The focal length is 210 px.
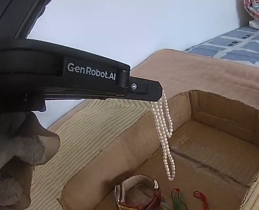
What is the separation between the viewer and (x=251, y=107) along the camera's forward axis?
24.8 centimetres

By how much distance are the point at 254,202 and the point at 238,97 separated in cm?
25.0

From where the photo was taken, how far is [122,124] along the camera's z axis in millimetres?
394

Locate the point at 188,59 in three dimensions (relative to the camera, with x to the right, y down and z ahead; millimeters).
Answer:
(168, -142, 598)

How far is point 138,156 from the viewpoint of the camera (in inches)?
11.53

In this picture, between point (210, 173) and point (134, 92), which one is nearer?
point (134, 92)

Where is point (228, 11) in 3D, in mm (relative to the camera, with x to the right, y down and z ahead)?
(449, -509, 887)

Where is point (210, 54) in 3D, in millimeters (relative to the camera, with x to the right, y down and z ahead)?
(263, -182, 653)

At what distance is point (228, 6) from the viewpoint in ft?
2.874

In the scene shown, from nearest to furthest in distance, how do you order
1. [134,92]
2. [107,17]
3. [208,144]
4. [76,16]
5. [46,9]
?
[134,92]
[208,144]
[46,9]
[76,16]
[107,17]

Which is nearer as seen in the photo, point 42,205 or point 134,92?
point 134,92

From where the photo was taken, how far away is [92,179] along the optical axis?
0.249 m

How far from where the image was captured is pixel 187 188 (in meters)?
0.236

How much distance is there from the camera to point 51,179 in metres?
0.336

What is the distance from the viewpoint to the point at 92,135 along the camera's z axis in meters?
0.393

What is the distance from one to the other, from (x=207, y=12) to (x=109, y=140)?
0.729m

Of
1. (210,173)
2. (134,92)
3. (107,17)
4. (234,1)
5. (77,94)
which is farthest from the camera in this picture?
(234,1)

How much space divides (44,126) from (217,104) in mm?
413

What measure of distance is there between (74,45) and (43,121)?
20.5cm

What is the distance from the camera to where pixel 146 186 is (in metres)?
0.254

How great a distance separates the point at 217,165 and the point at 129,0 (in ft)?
1.716

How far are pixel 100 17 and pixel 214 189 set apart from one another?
498mm
